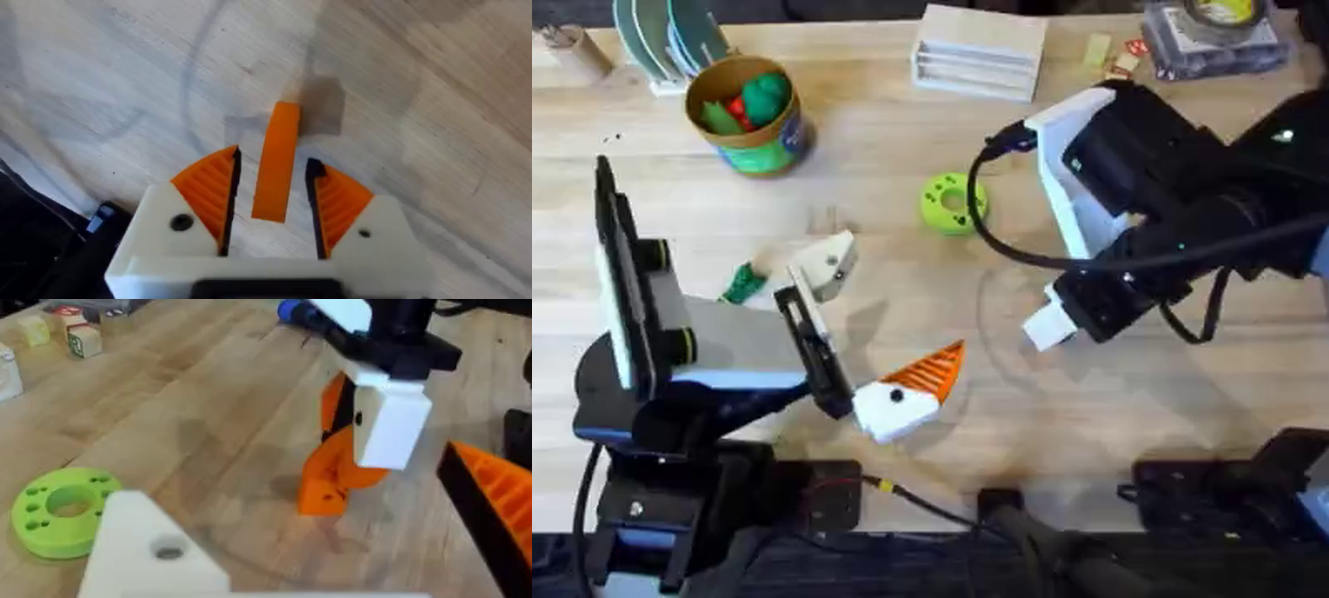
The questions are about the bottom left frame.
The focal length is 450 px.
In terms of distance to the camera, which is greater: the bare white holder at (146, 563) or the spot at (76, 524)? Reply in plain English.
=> The spot at (76, 524) is further.
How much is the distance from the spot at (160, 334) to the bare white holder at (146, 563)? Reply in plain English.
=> Just about 599 millimeters.
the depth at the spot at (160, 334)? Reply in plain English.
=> 655 millimeters, roughly.
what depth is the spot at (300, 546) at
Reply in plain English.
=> Approximately 371 millimeters.
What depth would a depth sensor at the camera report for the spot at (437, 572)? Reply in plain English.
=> Roughly 368 millimeters.
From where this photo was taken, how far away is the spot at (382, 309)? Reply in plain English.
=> It's 285 millimeters away.
